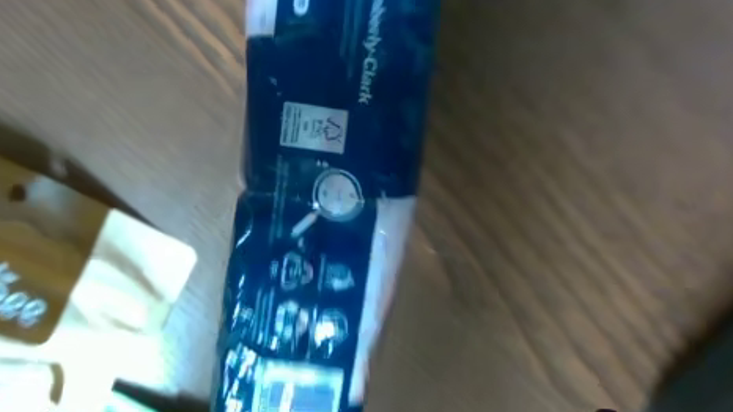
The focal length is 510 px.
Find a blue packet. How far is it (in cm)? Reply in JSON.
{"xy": [321, 264], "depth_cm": 17.4}
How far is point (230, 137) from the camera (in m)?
0.232
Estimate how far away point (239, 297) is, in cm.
17.9
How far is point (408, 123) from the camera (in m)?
0.172
